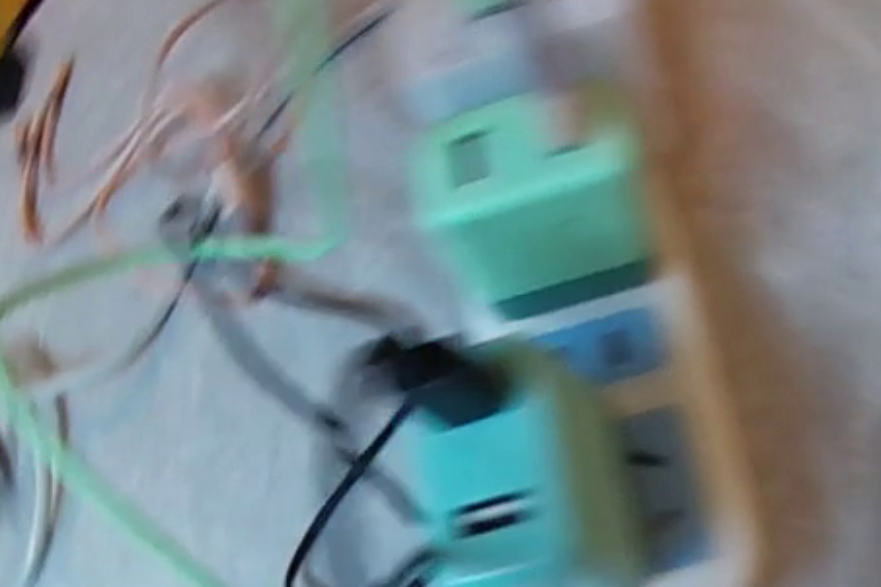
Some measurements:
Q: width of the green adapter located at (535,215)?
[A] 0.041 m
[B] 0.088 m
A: [A] 0.041 m
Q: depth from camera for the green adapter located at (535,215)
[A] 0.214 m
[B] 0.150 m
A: [B] 0.150 m
